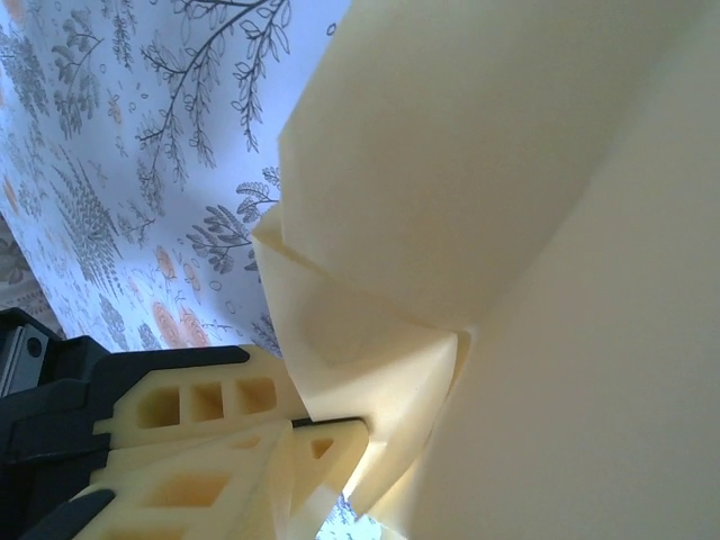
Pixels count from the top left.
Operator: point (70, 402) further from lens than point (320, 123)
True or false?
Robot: true
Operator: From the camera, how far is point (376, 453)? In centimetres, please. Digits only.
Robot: 12.2
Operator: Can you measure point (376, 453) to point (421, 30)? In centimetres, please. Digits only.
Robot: 10.4
